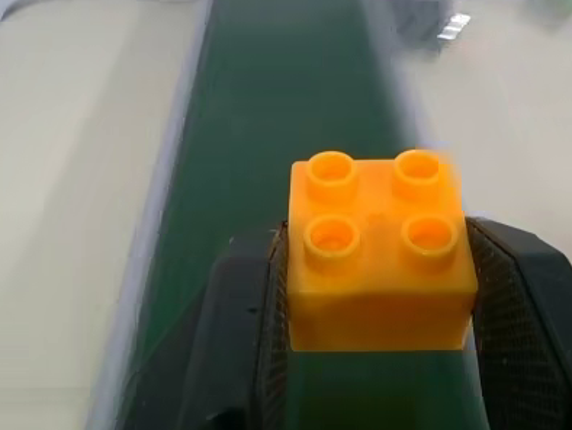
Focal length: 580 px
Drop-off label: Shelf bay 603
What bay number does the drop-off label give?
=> Bay 603
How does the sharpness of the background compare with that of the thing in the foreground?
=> The background is blurry, while the brick in the foreground is much sharper.
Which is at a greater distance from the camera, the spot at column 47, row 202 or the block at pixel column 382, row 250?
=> the spot at column 47, row 202
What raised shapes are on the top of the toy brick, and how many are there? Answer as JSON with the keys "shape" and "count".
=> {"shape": "round hollow studs", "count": 4}
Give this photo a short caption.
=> Orange toy brick between gripper fingers
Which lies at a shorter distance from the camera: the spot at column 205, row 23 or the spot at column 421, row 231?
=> the spot at column 421, row 231
